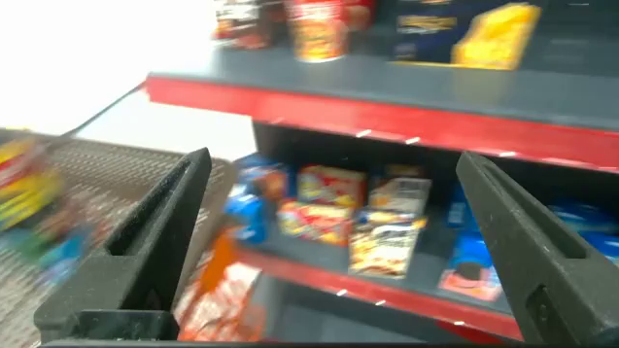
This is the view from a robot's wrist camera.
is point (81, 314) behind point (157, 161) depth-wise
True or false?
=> False
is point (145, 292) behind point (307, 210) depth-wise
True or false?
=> False
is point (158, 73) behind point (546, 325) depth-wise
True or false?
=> True
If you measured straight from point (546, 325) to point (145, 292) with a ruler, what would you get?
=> 99 mm
